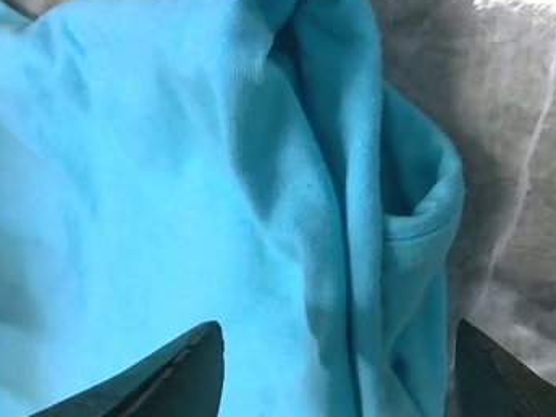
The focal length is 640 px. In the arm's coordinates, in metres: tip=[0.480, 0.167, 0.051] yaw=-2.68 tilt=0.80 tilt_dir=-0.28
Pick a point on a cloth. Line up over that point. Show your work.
Cloth: pixel (178, 152)
Where the gripper would land: (336, 337)
Gap right in the image ≈ -0.064 m
Gap up in the image ≈ 0.034 m
Image right, in the arm's axes = (cos(yaw), sin(yaw)) = (cos(-2.68), sin(-2.68)) = (-0.895, -0.445)
Image up, in the arm's axes = (-sin(yaw), cos(yaw)) = (0.445, -0.895)
Move = gap right × image right + gap up × image up = -0.064 × (-0.895, -0.445) + 0.034 × (0.445, -0.895) = (0.072, -0.002) m
Target = tip + move = (0.480, 0.167) + (0.072, -0.002) = (0.552, 0.165) m
Distance to move = √(0.072² + (-0.002)²) = 0.072 m
Lined up before the move (within 0.02 m)? 0.072 ≥ 0.02, so no
